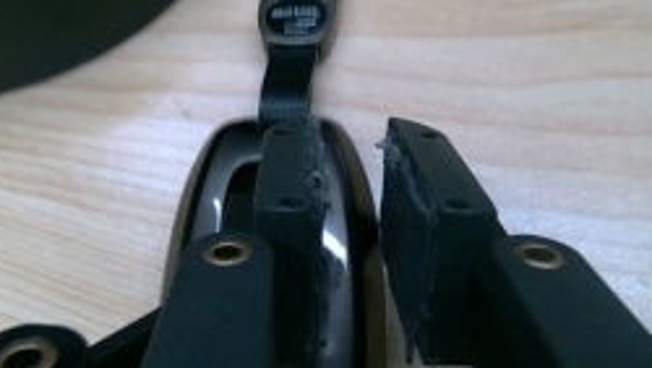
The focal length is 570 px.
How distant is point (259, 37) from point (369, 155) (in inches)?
1.88

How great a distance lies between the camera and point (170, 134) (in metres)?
0.14

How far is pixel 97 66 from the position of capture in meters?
0.15

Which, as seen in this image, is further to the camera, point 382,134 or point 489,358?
point 382,134

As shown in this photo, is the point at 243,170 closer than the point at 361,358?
No

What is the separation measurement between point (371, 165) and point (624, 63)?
0.242 ft

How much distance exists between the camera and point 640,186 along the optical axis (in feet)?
0.42

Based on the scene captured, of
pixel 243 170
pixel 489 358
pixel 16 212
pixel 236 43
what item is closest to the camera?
pixel 489 358

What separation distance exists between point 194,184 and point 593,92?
3.86 inches

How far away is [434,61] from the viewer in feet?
0.47

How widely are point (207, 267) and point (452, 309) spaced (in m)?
0.03

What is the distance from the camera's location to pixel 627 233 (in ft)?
0.40

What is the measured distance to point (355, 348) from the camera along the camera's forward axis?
0.09m

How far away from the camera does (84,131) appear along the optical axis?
0.456ft

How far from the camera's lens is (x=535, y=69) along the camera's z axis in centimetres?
14.3

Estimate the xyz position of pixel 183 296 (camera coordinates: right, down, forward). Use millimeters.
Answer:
(-16, 13, 64)

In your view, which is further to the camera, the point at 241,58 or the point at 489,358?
the point at 241,58

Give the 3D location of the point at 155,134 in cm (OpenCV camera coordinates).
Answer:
(-4.2, -1.2, 13.8)

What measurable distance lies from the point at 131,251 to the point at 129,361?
0.06 m

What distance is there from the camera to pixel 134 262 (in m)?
0.12

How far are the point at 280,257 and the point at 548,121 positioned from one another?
86mm

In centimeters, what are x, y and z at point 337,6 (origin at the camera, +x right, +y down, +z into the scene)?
(0.3, -4.9, 15.4)

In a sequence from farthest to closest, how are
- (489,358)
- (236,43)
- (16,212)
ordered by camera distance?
(236,43) → (16,212) → (489,358)
